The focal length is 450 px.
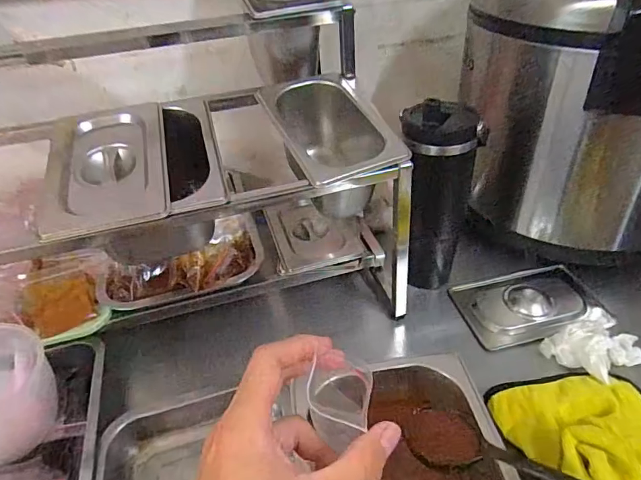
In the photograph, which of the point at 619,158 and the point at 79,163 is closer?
the point at 79,163

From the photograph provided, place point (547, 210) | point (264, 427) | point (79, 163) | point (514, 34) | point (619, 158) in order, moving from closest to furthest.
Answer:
point (264, 427) < point (79, 163) < point (514, 34) < point (619, 158) < point (547, 210)

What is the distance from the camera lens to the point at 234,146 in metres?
0.800

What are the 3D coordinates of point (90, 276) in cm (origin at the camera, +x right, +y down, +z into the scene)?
(-29.0, 4.6, 57.0)

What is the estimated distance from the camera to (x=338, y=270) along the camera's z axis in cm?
60.1

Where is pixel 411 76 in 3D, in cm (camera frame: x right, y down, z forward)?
(15.4, -27.7, 75.2)

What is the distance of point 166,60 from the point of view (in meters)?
0.654

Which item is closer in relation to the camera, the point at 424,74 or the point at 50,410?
the point at 50,410

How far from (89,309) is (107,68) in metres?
0.343

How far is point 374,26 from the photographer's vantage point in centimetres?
72.5

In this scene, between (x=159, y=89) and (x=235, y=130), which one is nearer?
(x=159, y=89)

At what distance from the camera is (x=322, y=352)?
0.277 meters

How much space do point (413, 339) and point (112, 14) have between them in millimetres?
614

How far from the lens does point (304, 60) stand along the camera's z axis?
0.574 meters

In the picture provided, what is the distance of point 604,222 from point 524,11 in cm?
31.2

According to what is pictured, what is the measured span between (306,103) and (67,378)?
42.4 cm

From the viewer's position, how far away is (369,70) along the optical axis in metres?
0.756

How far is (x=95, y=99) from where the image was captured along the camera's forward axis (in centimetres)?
66.1

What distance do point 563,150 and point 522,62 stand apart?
138mm

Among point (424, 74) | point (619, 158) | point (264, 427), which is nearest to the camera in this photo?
point (264, 427)

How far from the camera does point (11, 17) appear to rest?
56.5cm

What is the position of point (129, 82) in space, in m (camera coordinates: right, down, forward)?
(-0.280, -0.232, 0.661)

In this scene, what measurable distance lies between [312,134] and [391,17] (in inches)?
11.28
